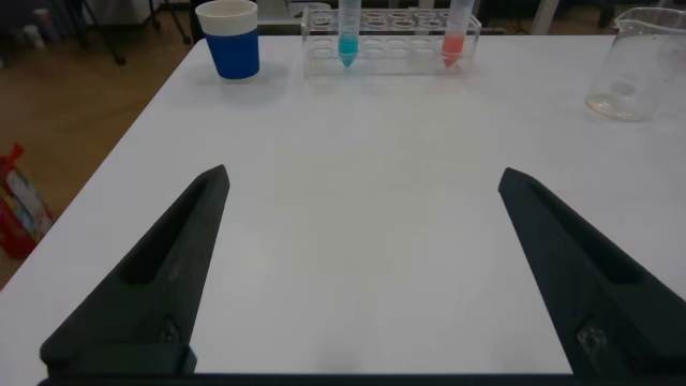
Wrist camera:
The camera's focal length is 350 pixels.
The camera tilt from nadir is 46 degrees.
